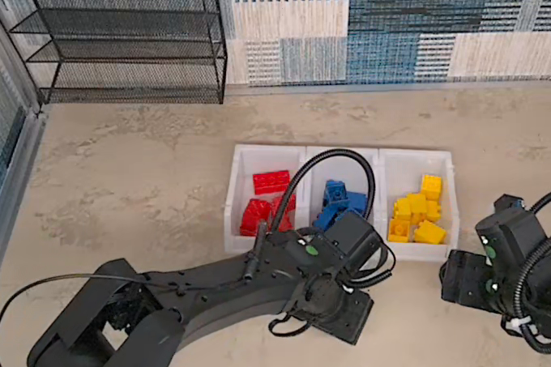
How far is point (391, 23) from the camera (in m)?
1.158
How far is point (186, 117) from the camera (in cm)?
119.0
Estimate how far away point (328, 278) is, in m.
0.660
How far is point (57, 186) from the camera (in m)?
1.100
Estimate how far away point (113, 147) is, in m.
1.149
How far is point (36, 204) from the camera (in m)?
1.083
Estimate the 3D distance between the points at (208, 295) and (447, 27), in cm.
81.0
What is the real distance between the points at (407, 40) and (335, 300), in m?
0.610
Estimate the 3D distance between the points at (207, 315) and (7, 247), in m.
0.635
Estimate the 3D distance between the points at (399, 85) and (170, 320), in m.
0.868
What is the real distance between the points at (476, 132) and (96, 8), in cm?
73.9
